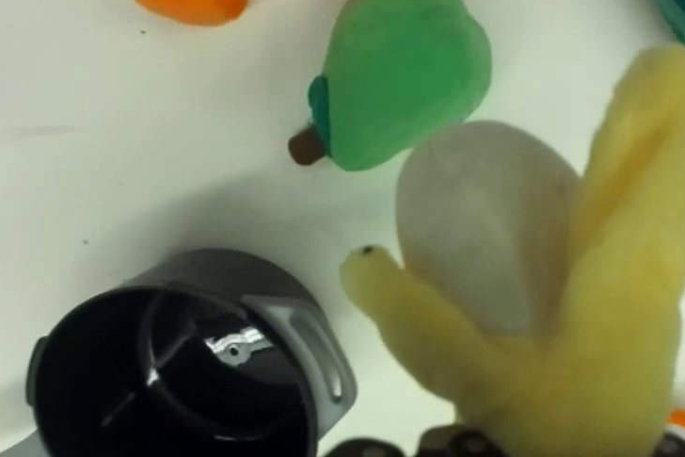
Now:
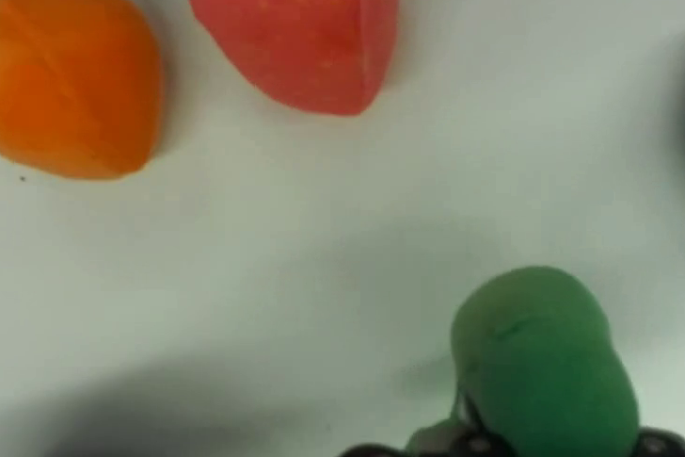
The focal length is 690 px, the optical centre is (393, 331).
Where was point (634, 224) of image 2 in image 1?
[593, 43]
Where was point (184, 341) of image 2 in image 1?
[271, 152]
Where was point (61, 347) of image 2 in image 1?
[178, 163]
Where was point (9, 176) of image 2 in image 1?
[134, 30]
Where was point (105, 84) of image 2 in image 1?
out of view
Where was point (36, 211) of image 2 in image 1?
[155, 57]
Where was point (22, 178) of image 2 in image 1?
[143, 31]
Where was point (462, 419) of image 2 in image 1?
on the gripper
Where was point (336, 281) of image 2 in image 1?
hidden
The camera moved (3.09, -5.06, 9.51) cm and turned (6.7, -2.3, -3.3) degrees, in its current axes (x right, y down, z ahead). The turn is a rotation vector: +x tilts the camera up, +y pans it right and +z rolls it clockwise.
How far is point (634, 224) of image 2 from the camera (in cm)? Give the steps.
Match in image 1: (593, 43)
Lens distortion: small
Corrected for the turn = (593, 43) rotated by (-6.7, 2.3, 3.3) degrees = (628, 143)
Parallax in y = 143 - 224 = -81 px
Pixels from centre = 143 - 331 = -188 px
Depth = (focal length * move down - pixels from centre * move ahead) / parallax = (690 * (-5.06) - (-188) * 9.51) / (-81) = (-3491.4 - (-1787.88)) / (-81) = -1703.52 / (-81) = 21.0 cm
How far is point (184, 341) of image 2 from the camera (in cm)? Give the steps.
Match in image 1: (271, 152)
Lens distortion: small
Corrected for the turn = (271, 152) rotated by (-6.7, 2.3, 3.3) degrees = (310, 231)
Parallax in x = 310 - 184 = 126 px
Pixels from centre = 310 - 393 = -83 px
Depth = (focal length * move right - pixels from centre * move ahead) / parallax = (690 * 3.09 - (-83) * 9.51) / 126 = (2132.1 - (-789.33)) / 126 = 2921.43 / 126 = 23.2 cm
